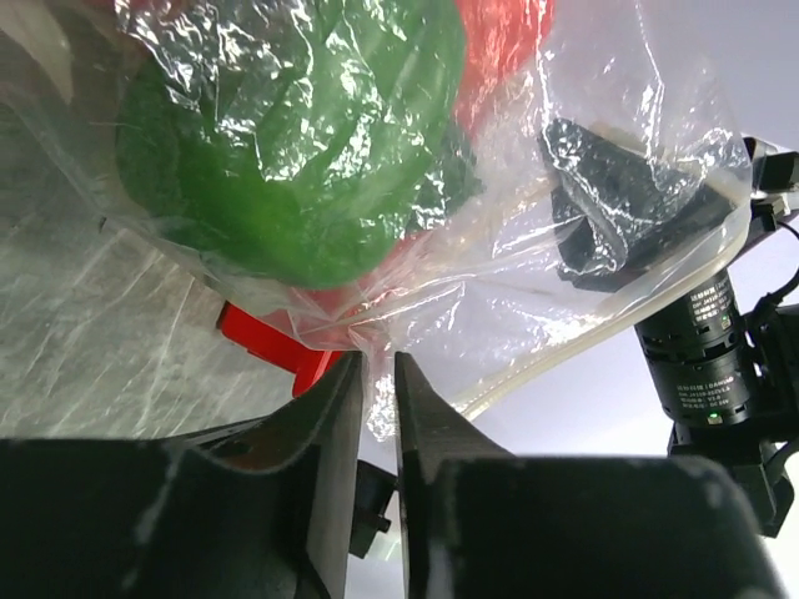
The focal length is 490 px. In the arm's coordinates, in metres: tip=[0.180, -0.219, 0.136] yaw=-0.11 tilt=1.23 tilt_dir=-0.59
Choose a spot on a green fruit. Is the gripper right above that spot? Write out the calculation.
Green fruit: pixel (284, 171)
Spot straight below the gripper: (34, 215)
Error right in the picture ≈ 0.023 m
Error up in the picture ≈ 0.057 m
Picture right, in the arm's axes = (cos(yaw), sin(yaw)) = (cos(-0.11), sin(-0.11)) = (0.994, -0.110)
Picture up, in the arm's axes = (-sin(yaw), cos(yaw)) = (0.110, 0.994)
Move = error right · picture right + error up · picture up = 0.023 · (0.994, -0.110) + 0.057 · (0.110, 0.994) = (0.029, 0.054) m
Target = tip + move = (0.180, -0.219) + (0.029, 0.054) = (0.209, -0.165) m
Distance to move = √(0.029² + 0.054²) = 0.061 m
Lined up (within 0.02 m)? 0.061 ≥ 0.02, so no
